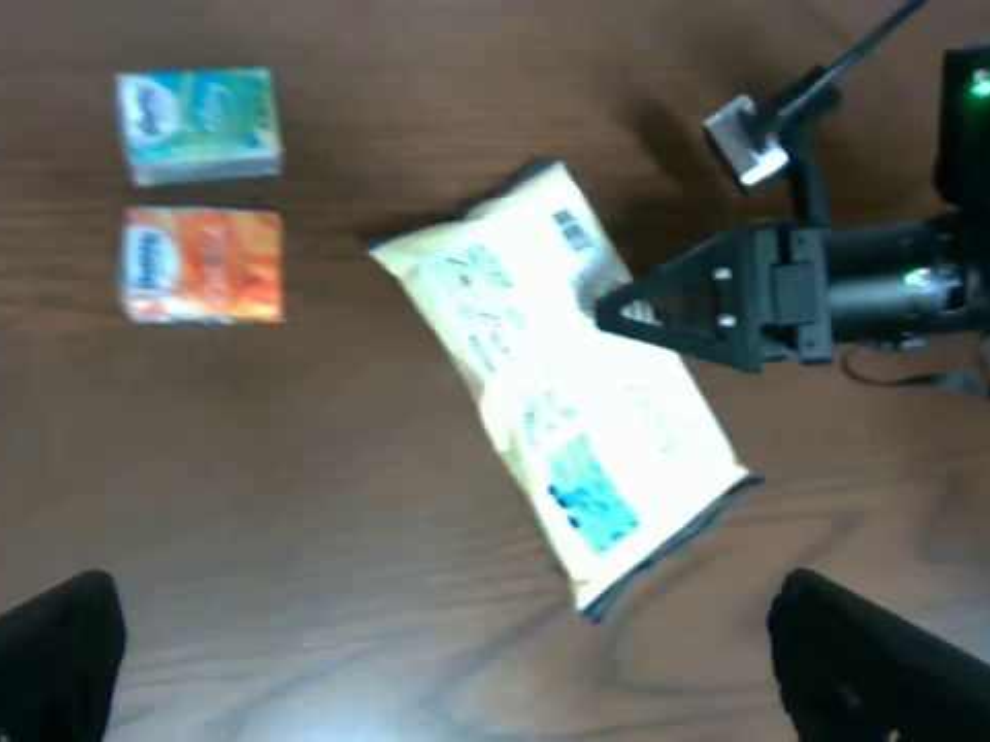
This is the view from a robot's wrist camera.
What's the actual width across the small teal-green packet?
7.5 cm

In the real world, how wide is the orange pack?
7.2 cm

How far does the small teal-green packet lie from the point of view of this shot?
33.4 cm

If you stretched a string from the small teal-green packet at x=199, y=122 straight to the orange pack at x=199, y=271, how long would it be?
7.7 cm

